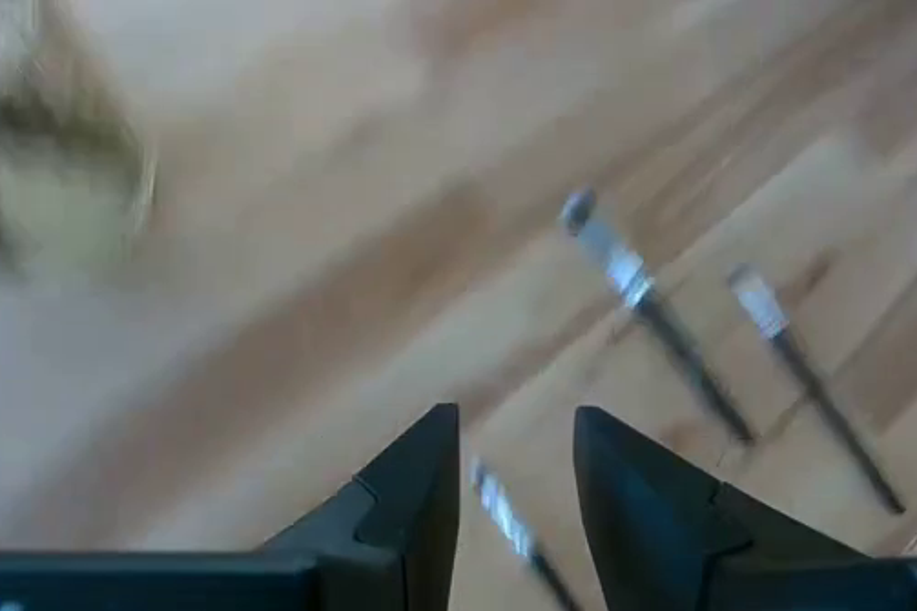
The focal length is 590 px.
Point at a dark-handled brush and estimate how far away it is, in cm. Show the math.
Pixel: (624, 267)
Endpoints: (570, 196), (747, 442)
Apparent size = √((747 − 570)² + (442 − 196)²) = 303 px
Real size ≈ 14.0 cm
Distance = focal length × real size ÷ apparent size = 590 × 14.0 ÷ 303 = 27.3 cm
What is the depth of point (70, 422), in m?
0.208
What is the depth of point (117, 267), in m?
0.220
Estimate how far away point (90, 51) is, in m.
0.230
